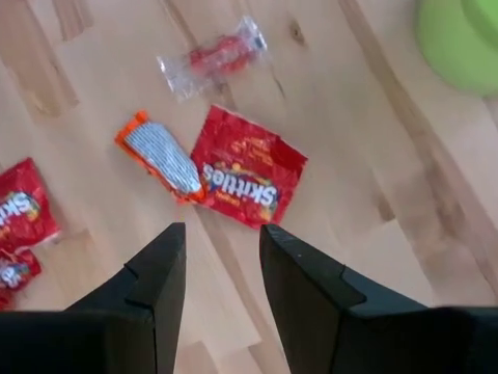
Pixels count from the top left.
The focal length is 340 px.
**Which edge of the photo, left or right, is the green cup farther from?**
left

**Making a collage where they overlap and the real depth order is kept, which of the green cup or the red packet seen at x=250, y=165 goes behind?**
the red packet

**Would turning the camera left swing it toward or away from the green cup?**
away from

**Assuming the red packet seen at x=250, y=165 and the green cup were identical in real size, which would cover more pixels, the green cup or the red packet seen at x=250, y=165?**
the green cup

